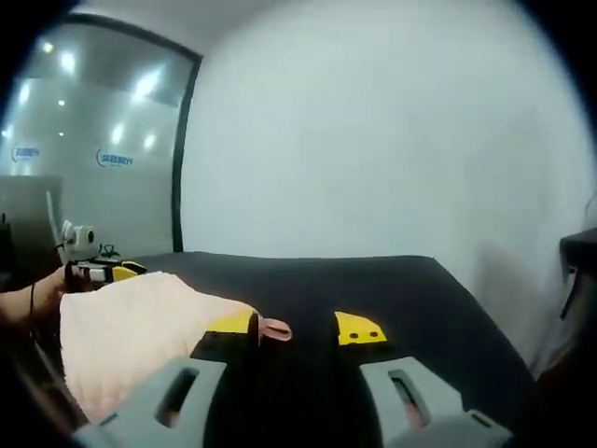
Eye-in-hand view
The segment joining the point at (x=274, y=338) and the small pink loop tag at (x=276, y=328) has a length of 1 cm.
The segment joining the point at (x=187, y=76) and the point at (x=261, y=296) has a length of 165 cm.
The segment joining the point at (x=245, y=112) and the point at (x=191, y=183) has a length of 51 cm.
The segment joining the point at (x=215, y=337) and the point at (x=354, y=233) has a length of 60 cm.
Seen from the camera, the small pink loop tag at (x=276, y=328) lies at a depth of 17 cm.
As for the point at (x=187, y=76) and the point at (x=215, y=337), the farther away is the point at (x=187, y=76).
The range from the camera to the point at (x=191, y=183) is 102 cm.
